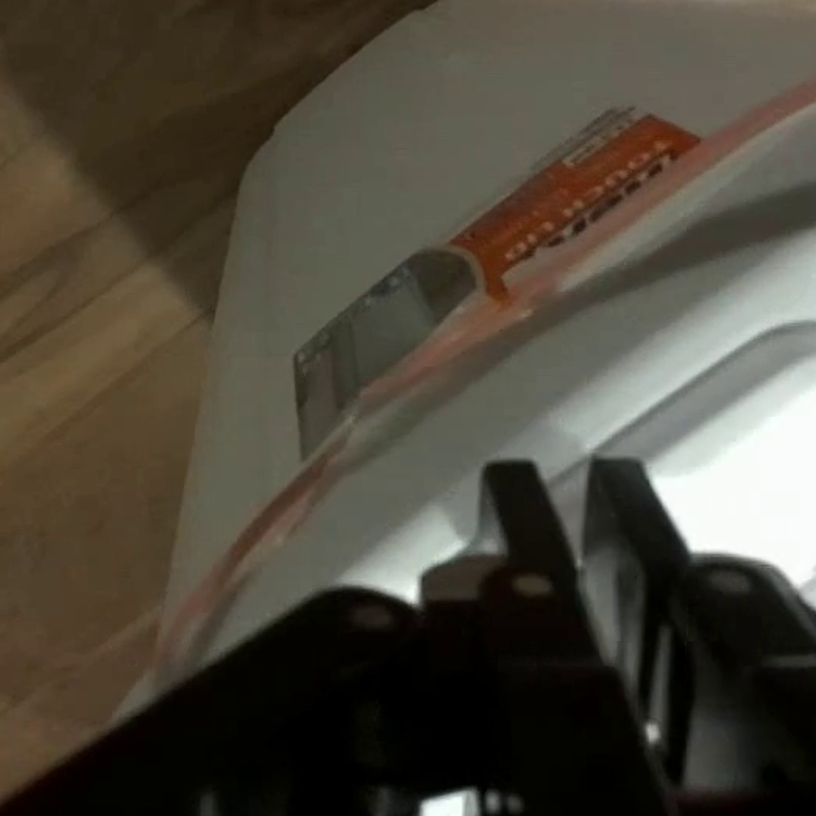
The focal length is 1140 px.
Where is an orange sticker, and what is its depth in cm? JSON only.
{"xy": [615, 158], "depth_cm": 26.1}
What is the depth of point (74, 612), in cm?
81.6
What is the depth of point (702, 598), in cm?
12.6
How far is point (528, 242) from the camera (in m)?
0.253
